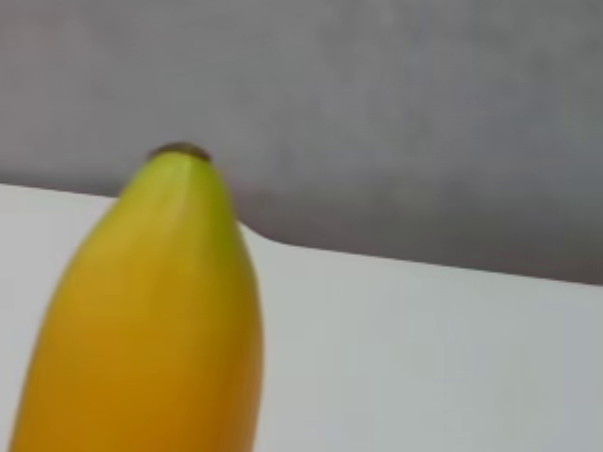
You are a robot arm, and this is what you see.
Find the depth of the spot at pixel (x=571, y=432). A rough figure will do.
44 cm
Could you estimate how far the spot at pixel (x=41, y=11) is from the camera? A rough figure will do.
62 cm
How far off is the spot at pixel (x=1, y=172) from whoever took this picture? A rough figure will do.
69 cm
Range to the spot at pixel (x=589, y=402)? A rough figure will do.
45 cm
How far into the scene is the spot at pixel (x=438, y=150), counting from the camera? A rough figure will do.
56 cm
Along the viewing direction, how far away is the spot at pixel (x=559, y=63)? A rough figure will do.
52 cm
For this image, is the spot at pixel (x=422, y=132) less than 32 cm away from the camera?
no
